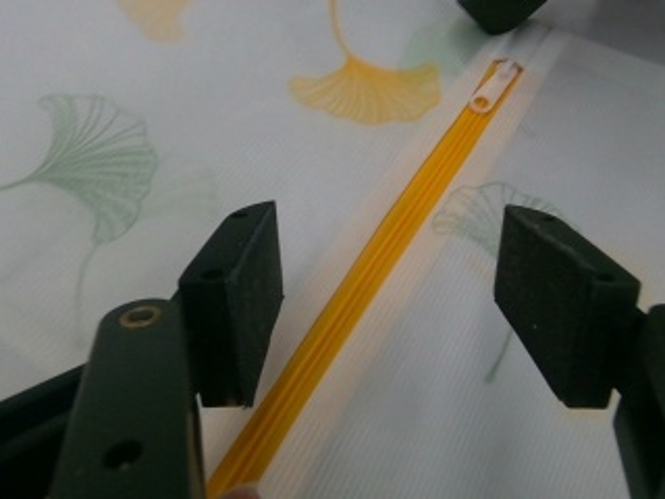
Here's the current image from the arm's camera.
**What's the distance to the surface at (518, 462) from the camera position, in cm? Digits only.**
11.7

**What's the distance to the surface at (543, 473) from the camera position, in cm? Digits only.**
11.7

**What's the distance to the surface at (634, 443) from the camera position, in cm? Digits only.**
6.7

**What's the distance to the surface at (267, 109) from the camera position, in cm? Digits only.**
15.1

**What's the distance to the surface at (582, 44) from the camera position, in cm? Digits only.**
18.0

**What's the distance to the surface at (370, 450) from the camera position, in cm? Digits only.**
11.6

